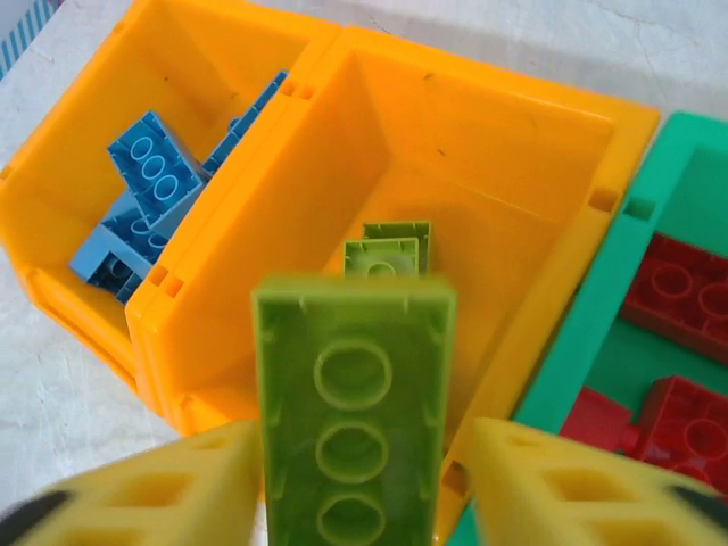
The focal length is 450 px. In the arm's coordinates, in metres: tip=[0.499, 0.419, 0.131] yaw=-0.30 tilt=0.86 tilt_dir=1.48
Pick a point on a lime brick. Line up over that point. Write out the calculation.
Lime brick: pixel (353, 398)
Spot straight below the gripper: (365, 443)
Gap right in the image ~ 0.001 m
Gap up in the image ~ 0.007 m
Image right, in the arm's axes = (cos(yaw), sin(yaw)) = (cos(-0.30), sin(-0.30)) = (0.955, -0.296)
Image up, in the arm's axes = (-sin(yaw), cos(yaw)) = (0.296, 0.955)
Move = gap right * image right + gap up * image up = 0.001 * (0.955, -0.296) + 0.007 * (0.296, 0.955) = (0.003, 0.006) m
Goal = tip + move = (0.499, 0.419) + (0.003, 0.006) = (0.502, 0.425) m
Distance to move = sqrt(0.003**2 + 0.006**2) = 0.007 m
Lined up before moving (within 0.02 m)? 0.007 < 0.02, so yes
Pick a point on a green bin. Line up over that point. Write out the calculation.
Green bin: pixel (653, 158)
Spot straight below the gripper: (365, 443)
Gap right in the image ~ 0.079 m
Gap up in the image ~ 0.076 m
Image right, in the arm's axes = (cos(yaw), sin(yaw)) = (cos(-0.30), sin(-0.30)) = (0.955, -0.296)
Image up, in the arm's axes = (-sin(yaw), cos(yaw)) = (0.296, 0.955)
Move = gap right * image right + gap up * image up = 0.079 * (0.955, -0.296) + 0.076 * (0.296, 0.955) = (0.098, 0.049) m
Goal = tip + move = (0.499, 0.419) + (0.098, 0.049) = (0.597, 0.468) m
Distance to move = sqrt(0.098**2 + 0.049**2) = 0.110 m
Lined up before moving (within 0.02 m)? 0.110 >= 0.02, so no
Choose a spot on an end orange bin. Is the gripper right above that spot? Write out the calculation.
End orange bin: pixel (182, 46)
Spot straight below the gripper: (365, 443)
Gap right in the image ~ -0.112 m
Gap up in the image ~ 0.202 m
Image right, in the arm's axes = (cos(yaw), sin(yaw)) = (cos(-0.30), sin(-0.30)) = (0.955, -0.296)
Image up, in the arm's axes = (-sin(yaw), cos(yaw)) = (0.296, 0.955)
Move = gap right * image right + gap up * image up = -0.112 * (0.955, -0.296) + 0.202 * (0.296, 0.955) = (-0.047, 0.226) m
Goal = tip + move = (0.499, 0.419) + (-0.047, 0.226) = (0.452, 0.645) m
Distance to move = sqrt((-0.047)**2 + 0.226**2) = 0.231 m
Lined up (within 0.02 m)? 0.231 >= 0.02, so no
